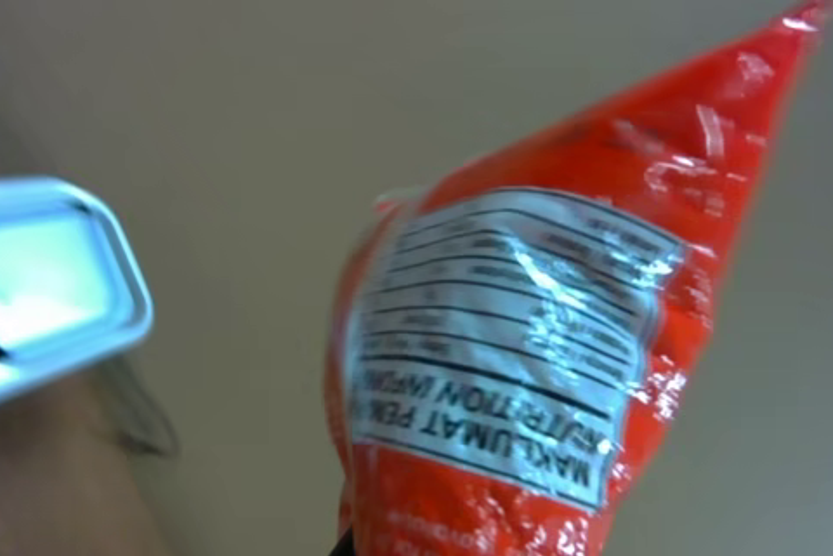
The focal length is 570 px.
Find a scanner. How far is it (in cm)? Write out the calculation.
Pixel: (13, 297)
Edges: (22, 180), (31, 386)
Apparent span = sqrt((31 - 22)^2 + (386 - 180)^2) = 206 px
True span: about 10.0 cm
Distance = focal length * true span / apparent span = 570 * 10.0 / 206 = 27.7 cm
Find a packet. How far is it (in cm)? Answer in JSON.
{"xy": [514, 383], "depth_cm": 6.4}
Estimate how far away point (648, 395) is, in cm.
6.7
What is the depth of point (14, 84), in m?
0.362
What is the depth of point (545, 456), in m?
0.063
